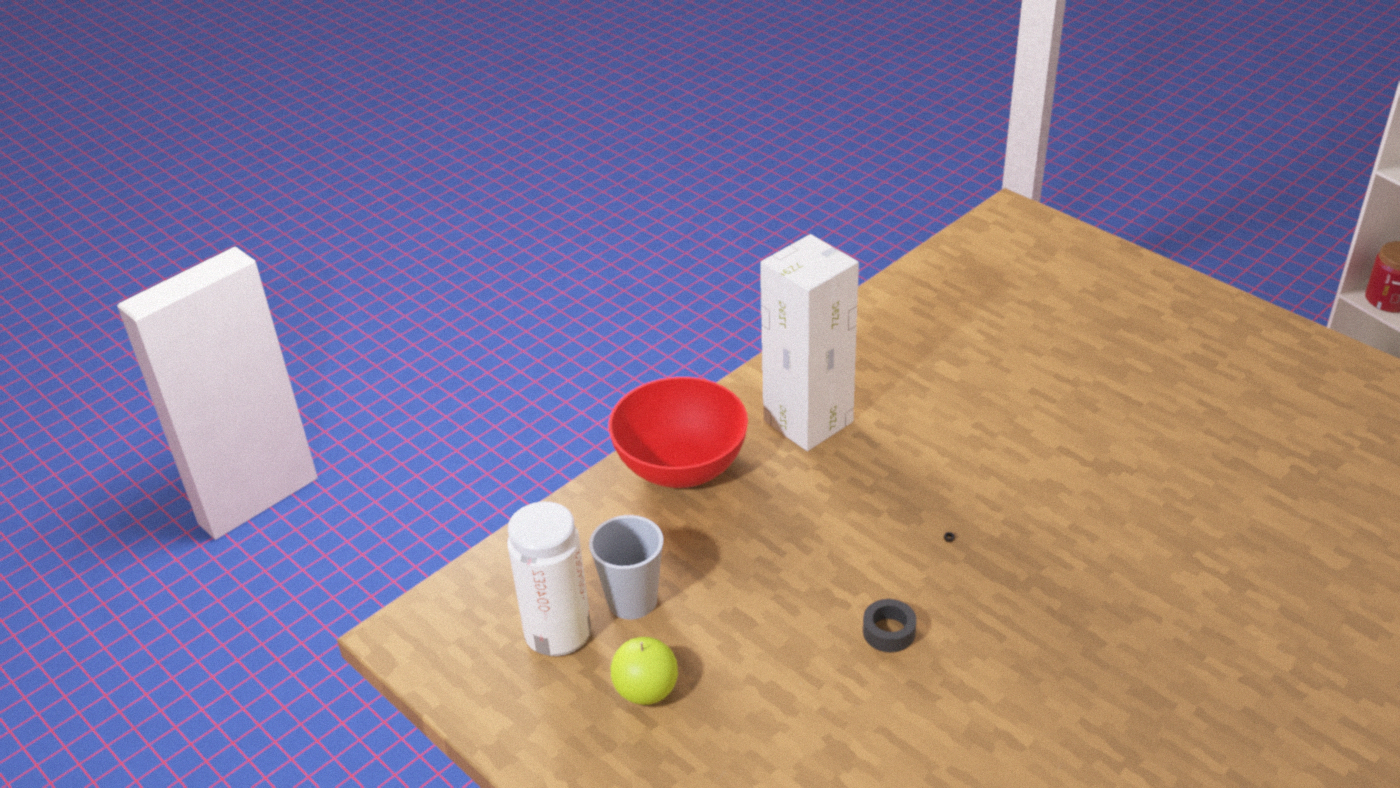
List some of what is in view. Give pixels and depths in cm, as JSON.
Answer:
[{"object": "box", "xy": [809, 340], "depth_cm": 146.4}, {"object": "bowl", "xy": [678, 430], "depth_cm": 158.1}]

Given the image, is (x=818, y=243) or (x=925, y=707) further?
(x=818, y=243)

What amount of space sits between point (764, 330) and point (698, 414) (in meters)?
0.128

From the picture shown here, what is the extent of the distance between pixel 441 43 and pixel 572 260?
4.072 ft

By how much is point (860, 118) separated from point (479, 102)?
1058 mm

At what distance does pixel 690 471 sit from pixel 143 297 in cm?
143.3

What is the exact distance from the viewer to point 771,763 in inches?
49.63

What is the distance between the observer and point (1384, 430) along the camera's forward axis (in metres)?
1.548

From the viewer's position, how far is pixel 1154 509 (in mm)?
1473

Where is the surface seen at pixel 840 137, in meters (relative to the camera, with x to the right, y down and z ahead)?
(0.370, -0.675, 3.863)

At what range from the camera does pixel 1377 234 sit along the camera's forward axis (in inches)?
108.45

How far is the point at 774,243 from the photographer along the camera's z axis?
3501 mm

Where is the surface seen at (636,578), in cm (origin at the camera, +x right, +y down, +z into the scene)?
(-5.8, 16.9, 134.5)

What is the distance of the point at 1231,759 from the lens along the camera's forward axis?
124.4 centimetres

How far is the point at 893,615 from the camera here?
54.08 inches

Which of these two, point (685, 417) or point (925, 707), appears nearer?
point (925, 707)

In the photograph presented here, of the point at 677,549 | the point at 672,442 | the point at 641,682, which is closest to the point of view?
the point at 641,682

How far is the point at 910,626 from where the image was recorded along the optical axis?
1.346 meters
